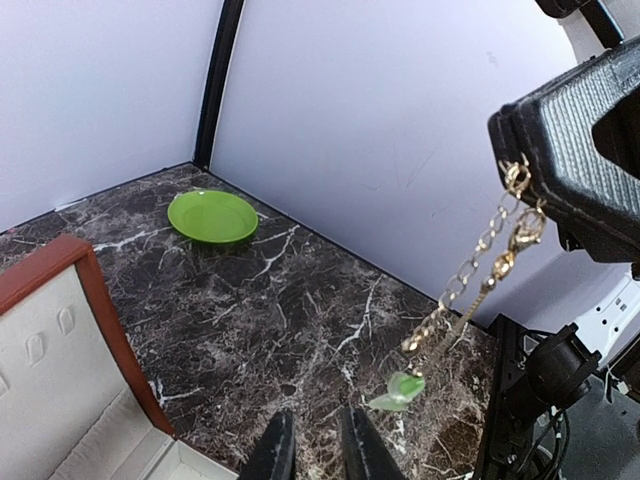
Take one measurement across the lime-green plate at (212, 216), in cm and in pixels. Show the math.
Real size ≈ 14.8 cm
Opposite edges: (168, 217), (257, 217)
Size in pixels = 257 - 168 = 89 px
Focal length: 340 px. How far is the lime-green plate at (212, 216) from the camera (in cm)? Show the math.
Depth = focal length · real size / size in pixels = 340 · 14.8 / 89 = 56.5 cm
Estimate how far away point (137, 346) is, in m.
0.334
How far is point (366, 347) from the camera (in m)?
0.430
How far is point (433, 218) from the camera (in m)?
0.573
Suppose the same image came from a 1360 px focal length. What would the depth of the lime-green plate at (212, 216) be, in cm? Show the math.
Depth = focal length · real size / size in pixels = 1360 · 14.8 / 89 = 226.2 cm
